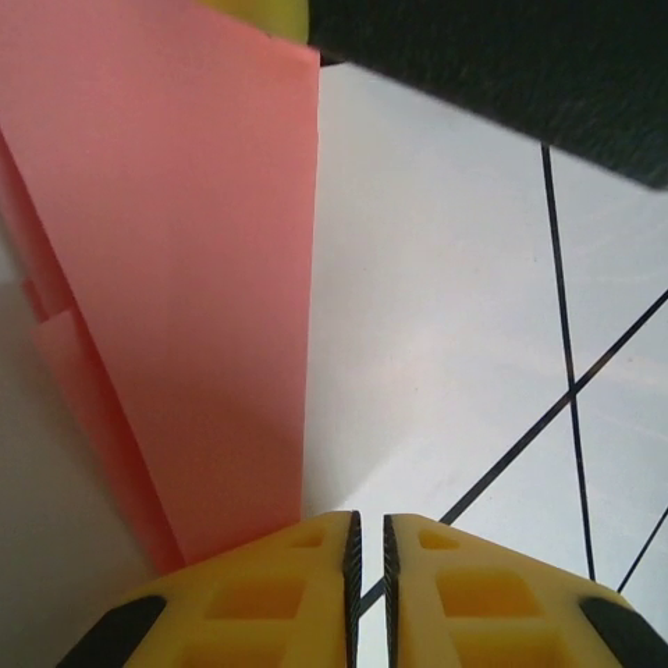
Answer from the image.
Input: Are the gripper and the paper at column 159, row 121 aligned to within 4 cm? Return JSON.
Output: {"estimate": false}
Input: What forward advance puts the fingertips level with the paper at column 159, row 121? Measure in centimetres. Return JSON.
Output: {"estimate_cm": 0.9}
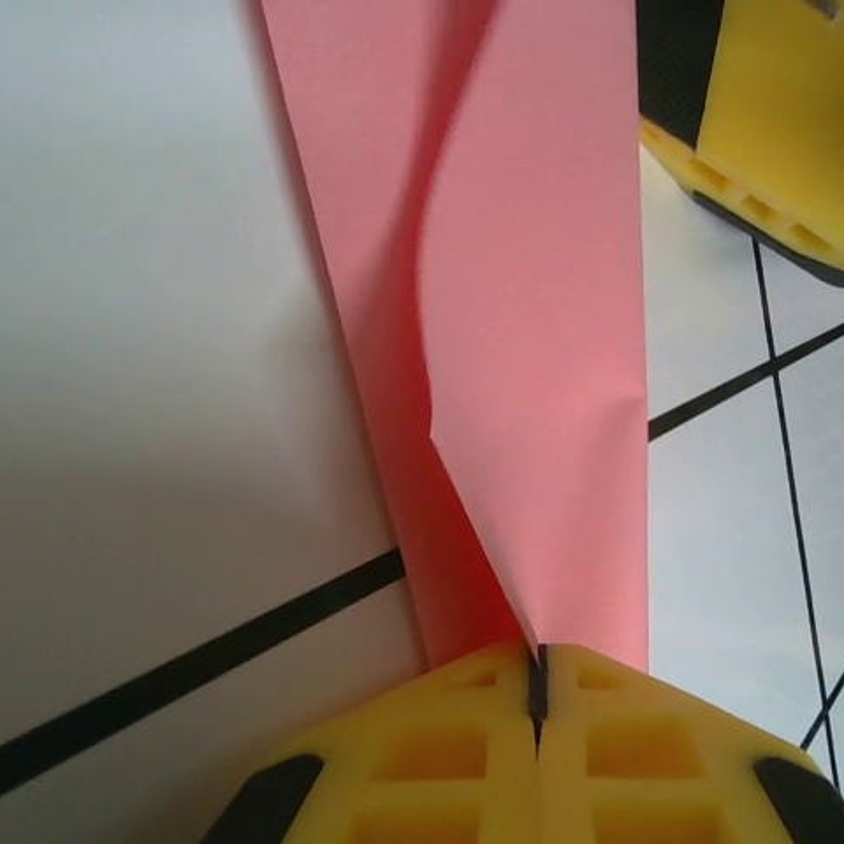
Input: What forward advance puts the fingertips level with the paper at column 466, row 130? Measure in centimetres. Return JSON.
Output: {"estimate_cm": 3.5}
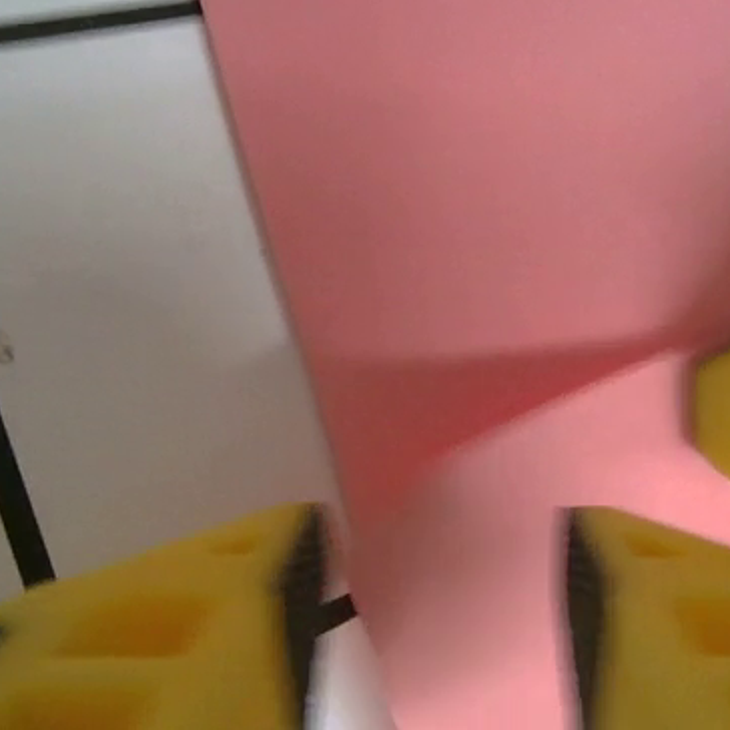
Input: What forward advance puts the fingertips level with the paper at column 552, row 49? Measure in centimetres. Return JSON.
Output: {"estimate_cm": 5.2}
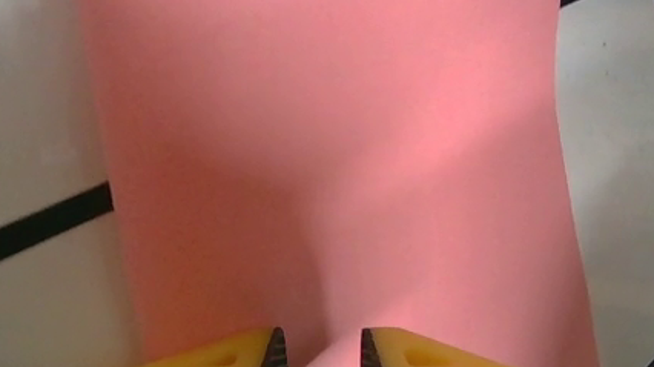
Input: What forward advance puts the fingertips level with the paper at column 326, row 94? Measure in centimetres. Return JSON.
Output: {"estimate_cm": 2.1}
